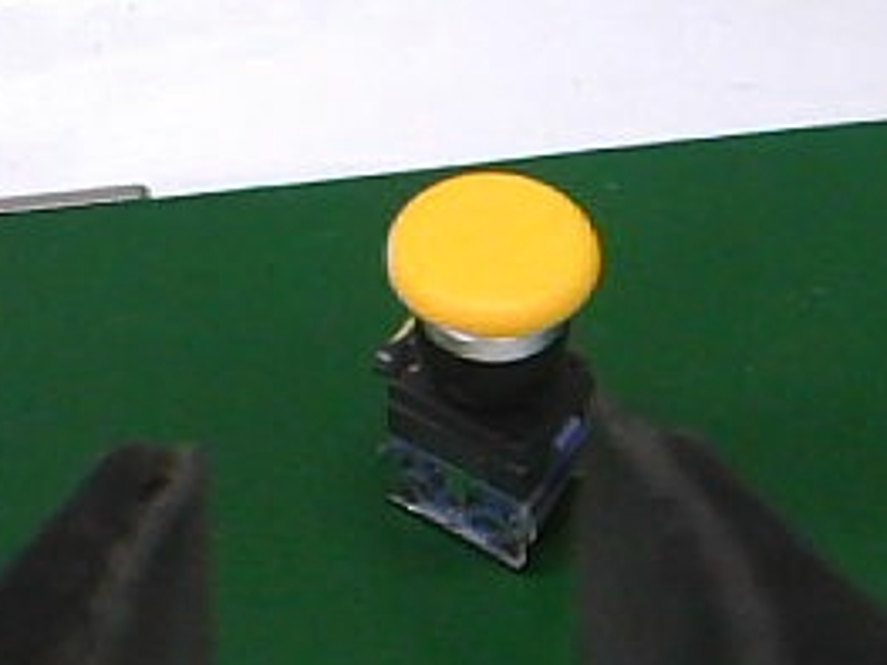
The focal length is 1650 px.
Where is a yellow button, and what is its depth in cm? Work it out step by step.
Position in the image: (490, 251)
Opposite edges: (389, 254), (598, 254)
Span in the image = 598 − 389 = 209 px
Real span ≈ 3.7 cm
Distance = focal length × real span / span in the image = 1650 × 3.7 / 209 = 29.2 cm
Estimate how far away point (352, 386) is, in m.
0.367
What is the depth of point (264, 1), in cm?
57.4
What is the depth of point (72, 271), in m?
0.395
